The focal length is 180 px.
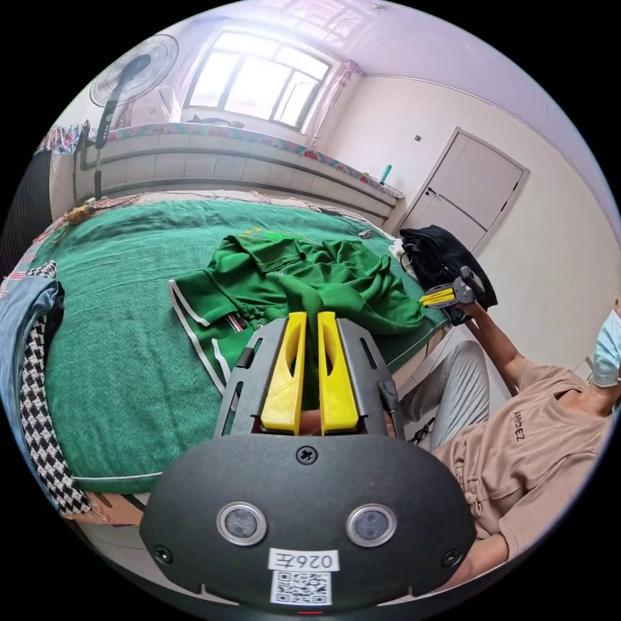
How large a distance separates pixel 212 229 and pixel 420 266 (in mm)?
921

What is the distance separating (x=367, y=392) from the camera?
0.233 ft

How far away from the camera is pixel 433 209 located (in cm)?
206.4

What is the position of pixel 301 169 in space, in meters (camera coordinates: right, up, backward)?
(-0.111, 1.393, -1.418)

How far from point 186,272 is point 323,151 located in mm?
4082

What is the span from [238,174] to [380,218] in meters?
2.288

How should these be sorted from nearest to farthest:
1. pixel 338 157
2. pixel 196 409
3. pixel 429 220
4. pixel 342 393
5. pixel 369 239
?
1. pixel 342 393
2. pixel 196 409
3. pixel 369 239
4. pixel 429 220
5. pixel 338 157

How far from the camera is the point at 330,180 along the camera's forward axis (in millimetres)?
1672

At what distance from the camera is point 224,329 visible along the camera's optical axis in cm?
28.6

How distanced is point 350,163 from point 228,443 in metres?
4.025

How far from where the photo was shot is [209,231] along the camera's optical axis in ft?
1.553

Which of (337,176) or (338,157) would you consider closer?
(337,176)

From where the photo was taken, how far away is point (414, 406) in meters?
0.580

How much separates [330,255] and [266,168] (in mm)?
1341

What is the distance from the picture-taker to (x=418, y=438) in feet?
1.484

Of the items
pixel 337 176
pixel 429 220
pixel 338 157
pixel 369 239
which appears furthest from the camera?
pixel 338 157

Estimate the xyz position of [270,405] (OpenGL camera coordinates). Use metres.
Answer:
(-0.017, -0.036, -0.067)

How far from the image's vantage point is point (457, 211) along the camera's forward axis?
1.817 meters

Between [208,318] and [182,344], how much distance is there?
0.205 feet

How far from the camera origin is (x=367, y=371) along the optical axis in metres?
0.080

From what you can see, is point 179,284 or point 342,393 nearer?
point 342,393

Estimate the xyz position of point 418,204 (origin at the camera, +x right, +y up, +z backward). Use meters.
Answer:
(1.626, 1.687, -2.202)

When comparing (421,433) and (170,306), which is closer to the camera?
(170,306)
